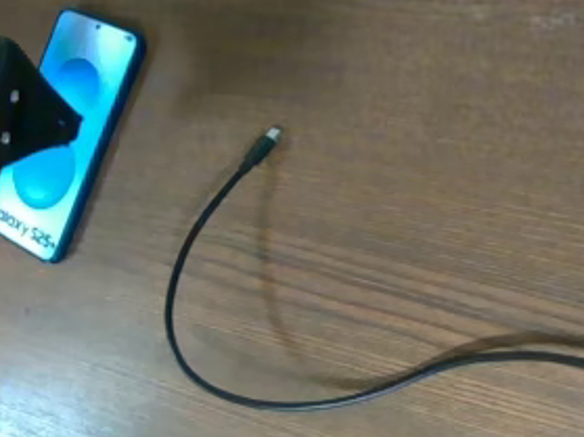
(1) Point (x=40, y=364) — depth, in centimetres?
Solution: ~44.9 cm
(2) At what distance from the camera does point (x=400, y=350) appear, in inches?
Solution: ~13.9 in
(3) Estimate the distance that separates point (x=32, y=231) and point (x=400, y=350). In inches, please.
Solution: ~10.2 in
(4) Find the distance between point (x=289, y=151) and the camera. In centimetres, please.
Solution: ~39.4 cm
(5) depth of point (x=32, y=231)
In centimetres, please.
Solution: ~45.5 cm
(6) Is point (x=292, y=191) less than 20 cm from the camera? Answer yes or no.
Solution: No
